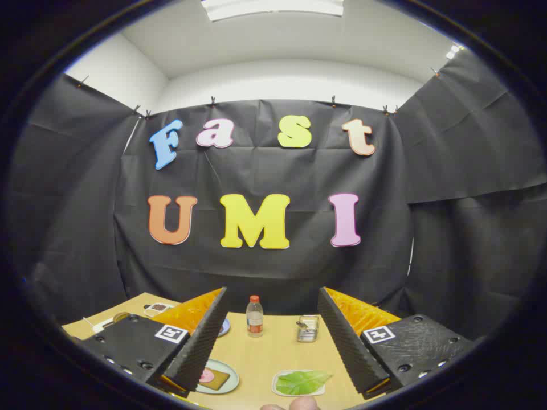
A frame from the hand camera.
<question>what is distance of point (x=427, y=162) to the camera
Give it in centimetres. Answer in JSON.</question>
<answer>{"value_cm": 66.3}</answer>
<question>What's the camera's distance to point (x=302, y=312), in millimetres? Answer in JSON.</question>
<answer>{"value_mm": 833}</answer>
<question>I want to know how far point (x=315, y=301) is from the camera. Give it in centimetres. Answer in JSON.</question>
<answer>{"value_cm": 84.1}</answer>
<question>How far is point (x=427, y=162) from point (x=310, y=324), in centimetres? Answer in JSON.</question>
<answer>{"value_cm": 102.0}</answer>
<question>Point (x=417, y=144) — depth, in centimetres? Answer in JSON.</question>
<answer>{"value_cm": 71.6}</answer>
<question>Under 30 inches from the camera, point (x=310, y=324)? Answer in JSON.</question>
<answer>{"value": true}</answer>
